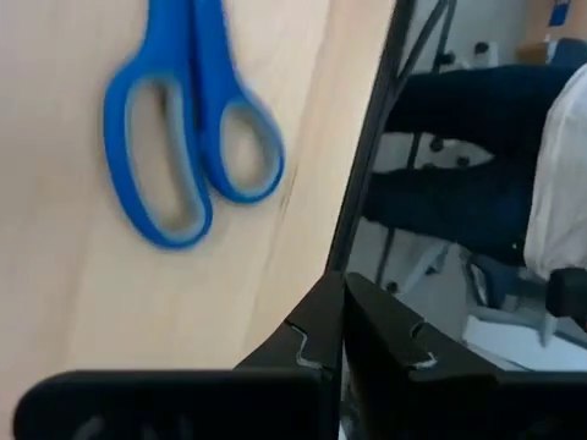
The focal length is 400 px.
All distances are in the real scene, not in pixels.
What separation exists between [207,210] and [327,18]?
116 mm

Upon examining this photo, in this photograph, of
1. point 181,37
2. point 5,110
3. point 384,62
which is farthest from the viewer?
point 384,62

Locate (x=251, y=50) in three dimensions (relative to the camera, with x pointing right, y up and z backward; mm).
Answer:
(-18, 75, -176)

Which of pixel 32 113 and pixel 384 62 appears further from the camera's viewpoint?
pixel 384 62

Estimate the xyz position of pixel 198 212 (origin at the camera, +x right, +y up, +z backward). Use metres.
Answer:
(-0.041, 0.003, -0.174)

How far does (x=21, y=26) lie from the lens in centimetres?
12.0

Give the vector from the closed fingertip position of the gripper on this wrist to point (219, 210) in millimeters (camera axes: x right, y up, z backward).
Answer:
(-49, 24, -75)

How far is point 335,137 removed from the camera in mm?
226

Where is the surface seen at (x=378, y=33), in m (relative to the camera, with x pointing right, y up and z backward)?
(0.050, 0.110, -0.231)

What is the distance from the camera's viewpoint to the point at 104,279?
0.507 feet

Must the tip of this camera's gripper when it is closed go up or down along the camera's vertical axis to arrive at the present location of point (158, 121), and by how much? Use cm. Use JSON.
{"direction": "up", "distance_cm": 5.8}

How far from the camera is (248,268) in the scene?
0.668 feet

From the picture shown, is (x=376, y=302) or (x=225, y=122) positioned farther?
(x=225, y=122)

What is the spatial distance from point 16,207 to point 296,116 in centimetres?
12.6

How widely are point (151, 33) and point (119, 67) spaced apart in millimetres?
16

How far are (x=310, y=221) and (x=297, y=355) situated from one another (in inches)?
6.57

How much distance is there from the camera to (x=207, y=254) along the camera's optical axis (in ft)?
0.605

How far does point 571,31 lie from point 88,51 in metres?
2.731

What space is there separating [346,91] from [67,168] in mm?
148

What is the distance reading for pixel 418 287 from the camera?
2.005 m

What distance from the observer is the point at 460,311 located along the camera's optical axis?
7.887ft

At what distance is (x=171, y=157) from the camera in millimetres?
162

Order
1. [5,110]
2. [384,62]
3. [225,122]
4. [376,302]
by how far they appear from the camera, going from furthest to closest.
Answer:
[384,62] → [225,122] → [5,110] → [376,302]

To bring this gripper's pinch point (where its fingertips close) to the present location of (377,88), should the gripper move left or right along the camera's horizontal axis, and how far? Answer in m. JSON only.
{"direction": "right", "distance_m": 0.036}

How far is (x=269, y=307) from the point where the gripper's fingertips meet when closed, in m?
0.119

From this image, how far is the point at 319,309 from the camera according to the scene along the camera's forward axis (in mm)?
79

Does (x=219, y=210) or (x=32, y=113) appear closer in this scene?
(x=32, y=113)
